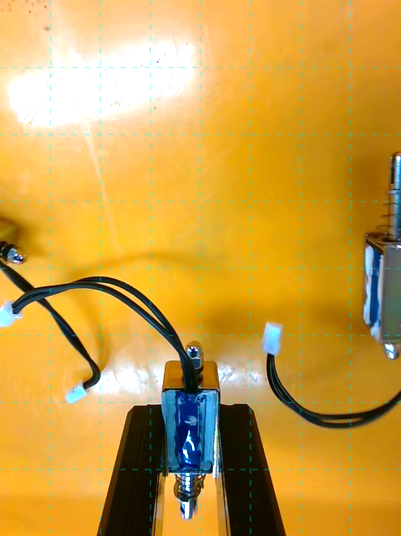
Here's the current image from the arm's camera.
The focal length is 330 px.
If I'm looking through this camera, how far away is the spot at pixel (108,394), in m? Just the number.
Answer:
0.138
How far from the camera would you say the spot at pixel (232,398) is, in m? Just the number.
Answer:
0.131
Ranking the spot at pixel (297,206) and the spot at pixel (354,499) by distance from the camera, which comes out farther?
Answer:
spot at pixel (354,499)
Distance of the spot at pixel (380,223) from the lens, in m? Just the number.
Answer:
0.098
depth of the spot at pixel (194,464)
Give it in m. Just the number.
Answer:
0.095
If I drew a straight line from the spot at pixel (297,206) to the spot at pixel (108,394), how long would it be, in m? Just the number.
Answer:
0.106
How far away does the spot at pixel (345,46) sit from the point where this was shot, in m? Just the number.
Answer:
0.083
